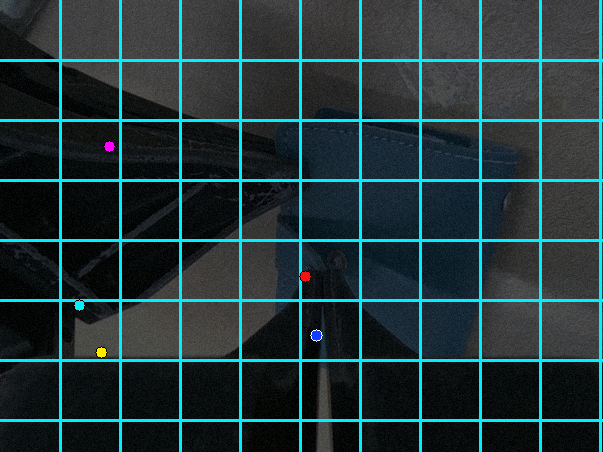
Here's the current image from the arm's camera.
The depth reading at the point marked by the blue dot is 92 mm.
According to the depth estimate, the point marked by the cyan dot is 142 mm from the camera.
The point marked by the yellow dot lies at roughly 353 mm from the camera.
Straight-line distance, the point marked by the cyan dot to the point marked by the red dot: 71 mm.
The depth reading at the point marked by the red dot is 134 mm.
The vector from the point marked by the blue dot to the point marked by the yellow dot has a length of 315 mm.
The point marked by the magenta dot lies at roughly 118 mm from the camera.
